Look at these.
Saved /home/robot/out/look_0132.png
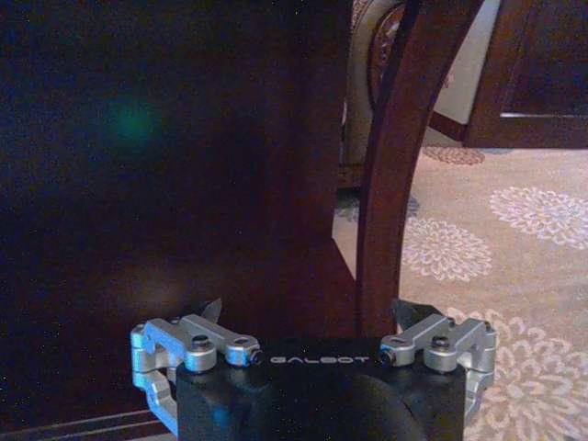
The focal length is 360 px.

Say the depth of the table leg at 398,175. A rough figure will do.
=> 512mm
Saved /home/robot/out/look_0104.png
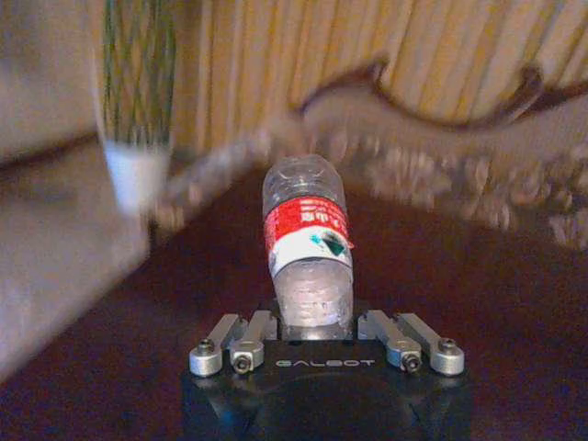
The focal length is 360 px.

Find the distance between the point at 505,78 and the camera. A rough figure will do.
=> 1782mm
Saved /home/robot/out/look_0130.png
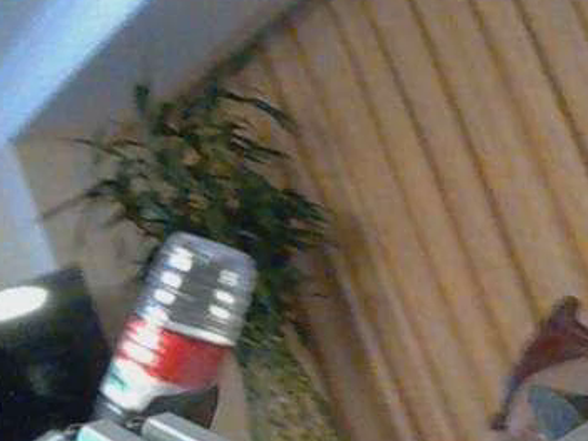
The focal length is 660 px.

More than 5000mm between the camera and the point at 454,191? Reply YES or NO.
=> NO
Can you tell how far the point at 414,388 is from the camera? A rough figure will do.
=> 2628mm
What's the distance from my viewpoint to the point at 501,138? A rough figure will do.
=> 2271mm
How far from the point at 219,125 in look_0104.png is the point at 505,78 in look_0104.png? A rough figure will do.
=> 1629mm
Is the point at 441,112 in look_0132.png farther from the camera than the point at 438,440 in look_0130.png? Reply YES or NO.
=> NO
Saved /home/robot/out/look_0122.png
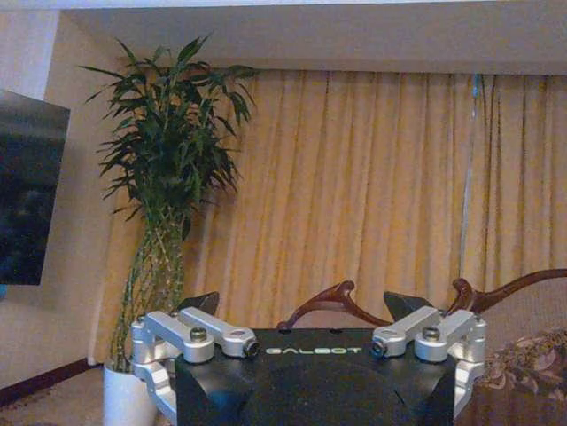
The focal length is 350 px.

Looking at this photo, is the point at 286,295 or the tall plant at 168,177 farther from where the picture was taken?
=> the point at 286,295
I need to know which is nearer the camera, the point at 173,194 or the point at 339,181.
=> the point at 173,194
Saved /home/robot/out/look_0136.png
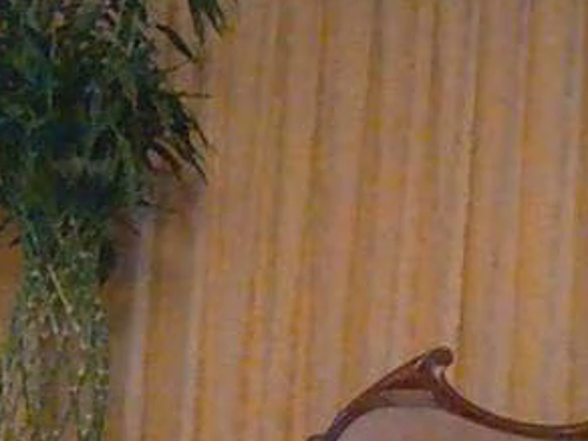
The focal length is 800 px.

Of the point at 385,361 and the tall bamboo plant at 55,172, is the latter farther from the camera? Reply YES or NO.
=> NO
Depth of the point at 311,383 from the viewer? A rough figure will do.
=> 2634mm
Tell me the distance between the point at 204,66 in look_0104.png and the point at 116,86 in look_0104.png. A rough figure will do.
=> 654mm
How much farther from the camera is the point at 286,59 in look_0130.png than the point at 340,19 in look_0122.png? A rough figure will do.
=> 991mm
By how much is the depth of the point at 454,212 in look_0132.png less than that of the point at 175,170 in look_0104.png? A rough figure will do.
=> 996mm
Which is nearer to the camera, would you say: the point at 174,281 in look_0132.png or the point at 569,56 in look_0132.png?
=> the point at 174,281 in look_0132.png
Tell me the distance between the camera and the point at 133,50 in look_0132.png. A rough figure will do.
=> 650mm
